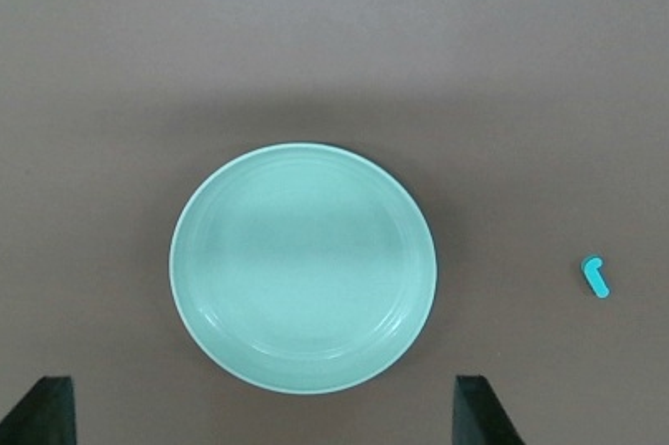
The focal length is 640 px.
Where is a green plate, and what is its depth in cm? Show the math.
Position in the image: (303, 265)
Endpoints: (171, 268), (434, 268)
Size in pixels = 434 - 171 = 263 px
Actual size ≈ 19.6 cm
Depth = focal length × actual size / size in pixels = 640 × 19.6 / 263 = 47.7 cm
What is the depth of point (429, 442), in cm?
52.7
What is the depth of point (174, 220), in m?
0.499
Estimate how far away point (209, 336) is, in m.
0.498
